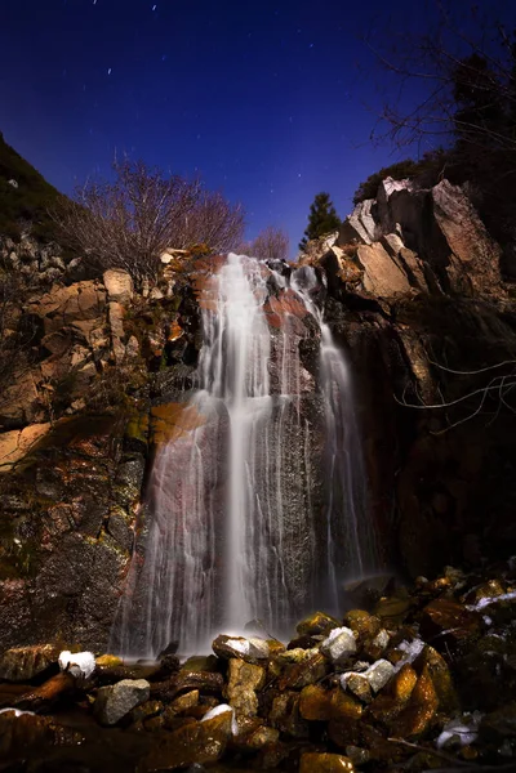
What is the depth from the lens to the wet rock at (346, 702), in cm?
371.3
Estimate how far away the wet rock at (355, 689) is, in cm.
382.0
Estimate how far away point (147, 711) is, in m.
3.979
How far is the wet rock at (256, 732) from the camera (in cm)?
357.7
